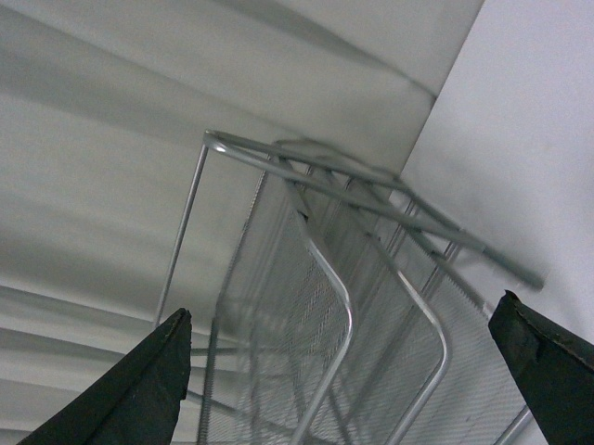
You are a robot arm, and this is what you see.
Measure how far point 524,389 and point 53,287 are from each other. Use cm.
56.5 cm

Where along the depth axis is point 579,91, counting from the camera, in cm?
30.9 cm

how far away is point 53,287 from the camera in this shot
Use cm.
49.8 cm

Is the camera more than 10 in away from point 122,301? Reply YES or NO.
YES

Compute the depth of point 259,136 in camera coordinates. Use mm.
498 mm

